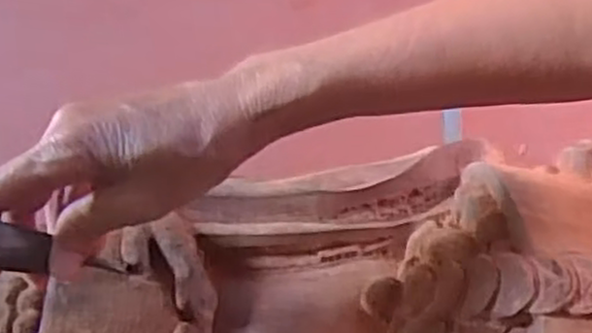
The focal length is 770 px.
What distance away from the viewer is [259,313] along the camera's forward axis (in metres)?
0.47

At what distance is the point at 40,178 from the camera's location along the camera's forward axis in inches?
13.74

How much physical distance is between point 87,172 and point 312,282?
17.6 cm

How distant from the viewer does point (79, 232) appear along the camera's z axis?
0.37 meters

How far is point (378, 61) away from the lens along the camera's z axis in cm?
35.5

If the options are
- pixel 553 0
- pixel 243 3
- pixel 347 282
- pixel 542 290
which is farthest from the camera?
pixel 243 3

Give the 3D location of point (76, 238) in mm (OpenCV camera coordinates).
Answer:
(-103, 34, 375)

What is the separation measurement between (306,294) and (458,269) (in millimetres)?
97

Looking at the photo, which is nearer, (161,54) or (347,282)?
(347,282)

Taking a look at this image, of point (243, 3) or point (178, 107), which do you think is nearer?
point (178, 107)

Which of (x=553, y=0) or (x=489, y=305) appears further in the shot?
(x=489, y=305)

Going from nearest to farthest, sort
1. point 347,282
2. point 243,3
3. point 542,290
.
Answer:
point 542,290 < point 347,282 < point 243,3

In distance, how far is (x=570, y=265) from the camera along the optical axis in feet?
1.29

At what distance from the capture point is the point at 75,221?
373 millimetres

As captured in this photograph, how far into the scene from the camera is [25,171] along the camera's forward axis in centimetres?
34.7

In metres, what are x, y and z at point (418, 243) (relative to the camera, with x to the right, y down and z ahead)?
(0.074, 0.046, 0.460)

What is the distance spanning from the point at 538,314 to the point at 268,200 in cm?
18.2

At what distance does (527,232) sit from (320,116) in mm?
133

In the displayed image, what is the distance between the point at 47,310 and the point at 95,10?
1.589 ft

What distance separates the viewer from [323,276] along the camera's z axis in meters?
0.48

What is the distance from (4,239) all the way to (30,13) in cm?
56.0

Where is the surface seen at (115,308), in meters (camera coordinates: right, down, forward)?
(-0.101, 0.080, 0.450)

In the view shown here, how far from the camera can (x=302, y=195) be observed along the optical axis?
48.4cm
